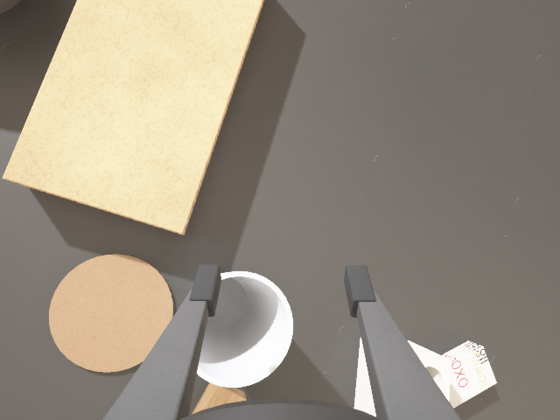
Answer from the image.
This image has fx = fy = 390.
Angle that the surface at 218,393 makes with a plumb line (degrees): 90°
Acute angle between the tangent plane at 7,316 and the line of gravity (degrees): 90°
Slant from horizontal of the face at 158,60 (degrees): 0°
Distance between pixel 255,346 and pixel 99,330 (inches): 5.1 inches
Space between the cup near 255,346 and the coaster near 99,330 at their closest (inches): 0.7 inches
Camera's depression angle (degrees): 76°
